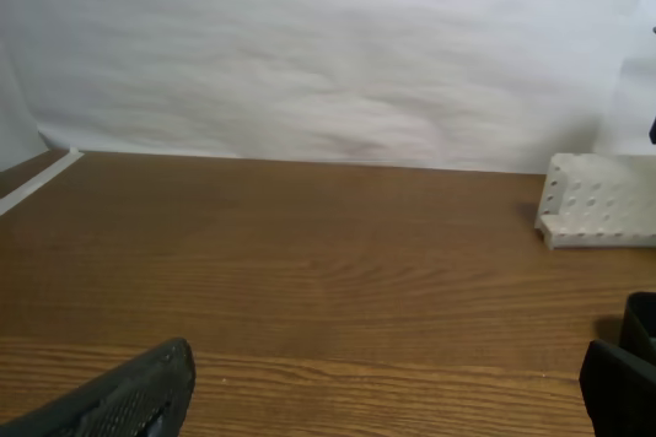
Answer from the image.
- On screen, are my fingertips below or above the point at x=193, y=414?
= above
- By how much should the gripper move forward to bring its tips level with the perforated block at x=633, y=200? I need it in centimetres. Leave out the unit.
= 34.1
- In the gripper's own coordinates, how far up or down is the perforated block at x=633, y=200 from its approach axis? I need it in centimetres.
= down: 10.3
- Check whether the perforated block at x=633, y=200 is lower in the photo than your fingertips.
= no
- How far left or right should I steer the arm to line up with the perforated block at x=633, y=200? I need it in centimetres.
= right: 25.0
